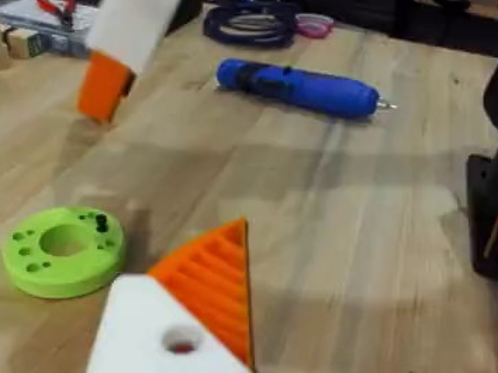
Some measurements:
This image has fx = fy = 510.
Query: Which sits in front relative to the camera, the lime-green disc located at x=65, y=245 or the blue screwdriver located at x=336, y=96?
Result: lime-green disc
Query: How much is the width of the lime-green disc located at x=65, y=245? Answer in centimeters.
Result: 8.4
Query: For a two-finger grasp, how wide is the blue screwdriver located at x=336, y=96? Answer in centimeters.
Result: 4.2
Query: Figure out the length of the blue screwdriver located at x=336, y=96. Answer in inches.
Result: 9.3
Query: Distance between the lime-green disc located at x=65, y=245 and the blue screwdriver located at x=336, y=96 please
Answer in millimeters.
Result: 360
